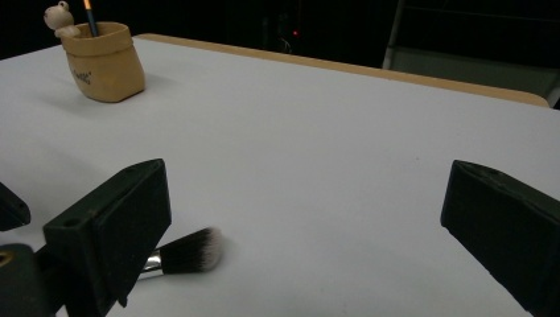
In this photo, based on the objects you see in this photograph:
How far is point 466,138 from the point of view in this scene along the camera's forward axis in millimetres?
278

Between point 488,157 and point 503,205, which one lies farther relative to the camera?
point 488,157

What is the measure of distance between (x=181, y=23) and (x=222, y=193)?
57.34 inches

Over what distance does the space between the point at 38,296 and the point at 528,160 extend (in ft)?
1.079

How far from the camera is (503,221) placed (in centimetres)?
7.1

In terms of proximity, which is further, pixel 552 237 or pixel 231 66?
pixel 231 66

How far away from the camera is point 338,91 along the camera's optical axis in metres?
0.365

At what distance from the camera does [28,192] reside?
0.224 meters

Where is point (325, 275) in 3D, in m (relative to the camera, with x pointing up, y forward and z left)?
(-0.068, 0.166, -0.027)

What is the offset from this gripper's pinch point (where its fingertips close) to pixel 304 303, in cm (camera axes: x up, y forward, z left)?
(-7.1, 4.1, -0.5)

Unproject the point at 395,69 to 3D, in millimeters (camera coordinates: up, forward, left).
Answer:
(499, 1606, -652)

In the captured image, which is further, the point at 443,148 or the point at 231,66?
the point at 231,66

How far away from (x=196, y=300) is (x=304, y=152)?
0.151 m

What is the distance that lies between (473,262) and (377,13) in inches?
64.85

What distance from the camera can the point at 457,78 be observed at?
148.3 cm

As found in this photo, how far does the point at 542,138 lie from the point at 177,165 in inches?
13.65

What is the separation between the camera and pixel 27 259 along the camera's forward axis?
5.4 centimetres

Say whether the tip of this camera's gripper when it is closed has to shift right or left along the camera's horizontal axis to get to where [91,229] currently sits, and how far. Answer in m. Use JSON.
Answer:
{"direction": "left", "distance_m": 0.047}

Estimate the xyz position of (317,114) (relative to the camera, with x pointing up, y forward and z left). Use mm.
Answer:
(49, 318, -42)

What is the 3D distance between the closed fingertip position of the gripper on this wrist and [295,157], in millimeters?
143

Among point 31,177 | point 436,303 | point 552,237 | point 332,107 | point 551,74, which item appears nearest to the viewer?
point 552,237

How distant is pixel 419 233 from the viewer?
18.9cm

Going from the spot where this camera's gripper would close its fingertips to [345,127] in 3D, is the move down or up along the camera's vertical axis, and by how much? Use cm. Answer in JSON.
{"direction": "up", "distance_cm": 3.8}

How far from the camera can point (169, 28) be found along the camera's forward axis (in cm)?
137.3

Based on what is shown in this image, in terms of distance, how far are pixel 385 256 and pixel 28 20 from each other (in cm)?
121.6

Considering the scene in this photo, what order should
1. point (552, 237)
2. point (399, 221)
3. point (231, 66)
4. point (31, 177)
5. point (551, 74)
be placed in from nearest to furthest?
1. point (552, 237)
2. point (399, 221)
3. point (31, 177)
4. point (231, 66)
5. point (551, 74)

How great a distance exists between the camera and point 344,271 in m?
0.167
